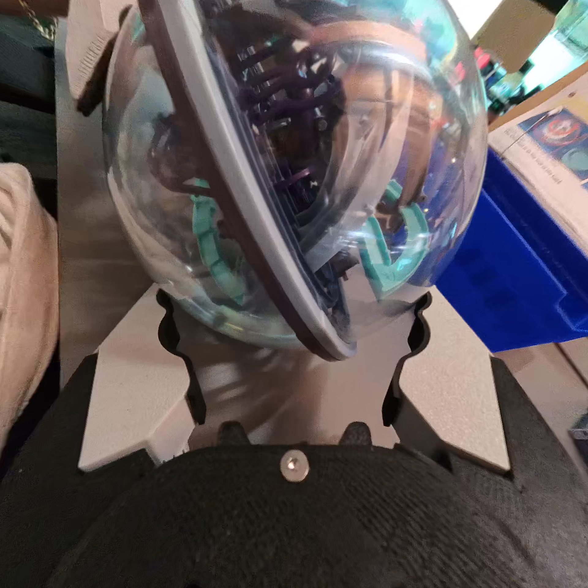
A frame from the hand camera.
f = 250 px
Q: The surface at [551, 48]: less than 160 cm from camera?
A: no
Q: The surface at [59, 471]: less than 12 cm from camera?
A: yes
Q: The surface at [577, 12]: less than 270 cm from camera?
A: no
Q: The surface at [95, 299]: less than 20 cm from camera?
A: yes
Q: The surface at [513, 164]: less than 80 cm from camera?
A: yes
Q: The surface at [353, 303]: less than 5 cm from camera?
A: no
